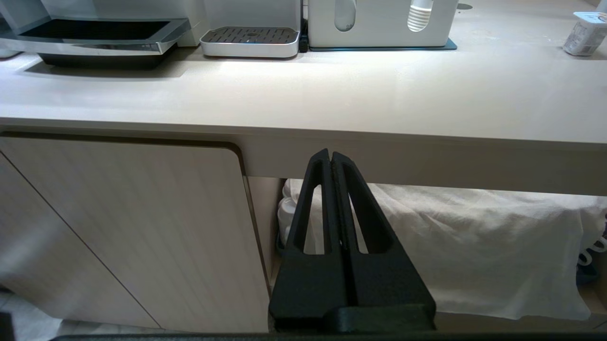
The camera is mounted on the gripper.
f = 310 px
<question>Does pixel (584, 230) lie farther from the camera than the counter near (304, 94)?</question>
<answer>Yes.</answer>
<question>Does pixel (209, 159) lie farther from the camera than pixel (79, 215)?</question>
<answer>No.</answer>
<question>Does pixel (493, 83) lie farther from the camera than pixel (471, 299)?</question>
<answer>No.</answer>
<question>distance camera pixel (208, 216)</question>
<answer>About 57.3 cm from the camera.</answer>
<question>What depth does the camera see pixel (78, 190) at?</question>
<answer>I'd estimate 56.1 cm.</answer>
<question>What is the Euclidean distance between the counter near (304, 94) and pixel (208, 216)?</question>
<answer>Estimated: 28.3 cm.</answer>
<question>Could you tell me how far apart pixel (584, 230) and pixel (209, 159) really are?</question>
<answer>It comes to 80.8 cm.</answer>
